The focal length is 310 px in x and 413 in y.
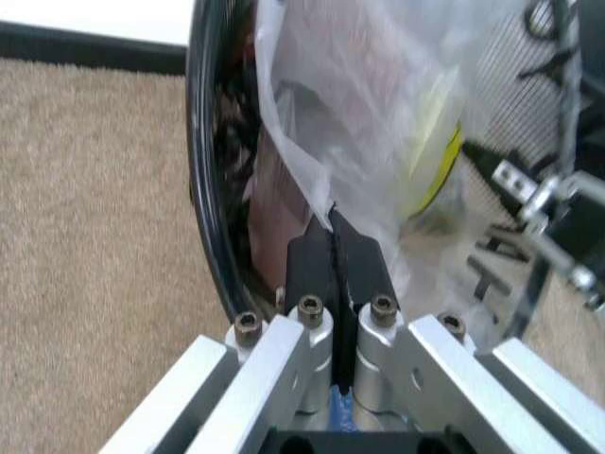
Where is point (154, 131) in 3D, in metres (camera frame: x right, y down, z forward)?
(-0.225, -0.110, 0.466)

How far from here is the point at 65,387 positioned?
351 millimetres

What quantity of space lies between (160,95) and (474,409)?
0.529 m

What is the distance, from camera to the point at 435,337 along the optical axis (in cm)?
7.3

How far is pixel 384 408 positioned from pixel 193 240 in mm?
398

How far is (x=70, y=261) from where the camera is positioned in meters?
0.385

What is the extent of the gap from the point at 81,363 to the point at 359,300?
0.401 metres

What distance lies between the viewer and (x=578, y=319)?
682mm

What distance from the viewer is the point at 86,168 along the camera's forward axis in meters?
0.419

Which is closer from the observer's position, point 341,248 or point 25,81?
point 341,248

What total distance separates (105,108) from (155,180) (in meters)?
0.109

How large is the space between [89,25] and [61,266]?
24.1cm

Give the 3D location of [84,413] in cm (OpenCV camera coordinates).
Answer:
(-25.1, 16.1, 35.0)

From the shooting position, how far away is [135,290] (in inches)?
15.81

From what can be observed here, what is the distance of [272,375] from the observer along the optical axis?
0.217 feet

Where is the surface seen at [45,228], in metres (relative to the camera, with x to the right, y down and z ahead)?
(-0.325, 0.001, 0.385)

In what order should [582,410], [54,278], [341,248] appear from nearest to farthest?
[582,410]
[341,248]
[54,278]

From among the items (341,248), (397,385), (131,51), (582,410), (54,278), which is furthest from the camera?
(131,51)

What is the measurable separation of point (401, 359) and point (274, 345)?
0.110ft

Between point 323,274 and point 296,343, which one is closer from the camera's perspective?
point 296,343

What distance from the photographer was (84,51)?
433 mm

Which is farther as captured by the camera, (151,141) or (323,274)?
(151,141)

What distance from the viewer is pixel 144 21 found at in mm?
415
